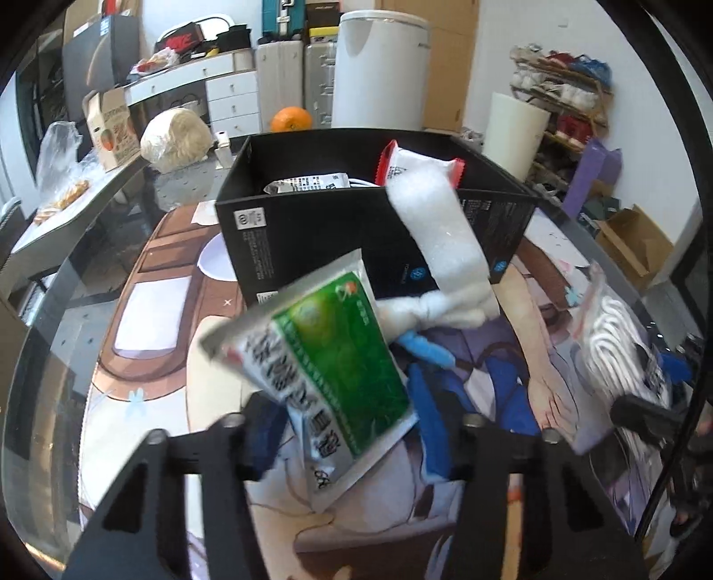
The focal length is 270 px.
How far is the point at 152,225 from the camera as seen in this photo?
224 millimetres

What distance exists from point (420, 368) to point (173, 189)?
36.0 centimetres

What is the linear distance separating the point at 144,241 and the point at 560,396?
36.1 centimetres

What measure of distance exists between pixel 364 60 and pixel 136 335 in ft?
1.281

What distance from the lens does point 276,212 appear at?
0.365 ft

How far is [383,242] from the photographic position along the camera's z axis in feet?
0.447

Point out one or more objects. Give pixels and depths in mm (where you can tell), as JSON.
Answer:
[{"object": "white cotton roll", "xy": [441, 250], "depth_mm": 102}, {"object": "black box", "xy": [370, 232], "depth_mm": 130}, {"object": "red-edged white packet", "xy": [417, 167]}, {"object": "carton", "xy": [114, 127]}]

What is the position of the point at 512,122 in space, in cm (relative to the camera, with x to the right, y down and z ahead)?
(19.4, -21.6, 24.6)

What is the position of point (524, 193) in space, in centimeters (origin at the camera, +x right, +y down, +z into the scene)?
(10.6, -6.4, 13.9)

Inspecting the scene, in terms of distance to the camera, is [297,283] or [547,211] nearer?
[297,283]

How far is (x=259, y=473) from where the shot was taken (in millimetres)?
60

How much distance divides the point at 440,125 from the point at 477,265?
8.981ft

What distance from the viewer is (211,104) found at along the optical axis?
129.9 centimetres

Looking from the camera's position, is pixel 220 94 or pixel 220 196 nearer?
pixel 220 196

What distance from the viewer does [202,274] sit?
17.6 cm

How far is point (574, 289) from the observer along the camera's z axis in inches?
7.42

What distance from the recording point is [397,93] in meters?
0.296

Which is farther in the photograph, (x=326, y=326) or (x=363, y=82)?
(x=363, y=82)
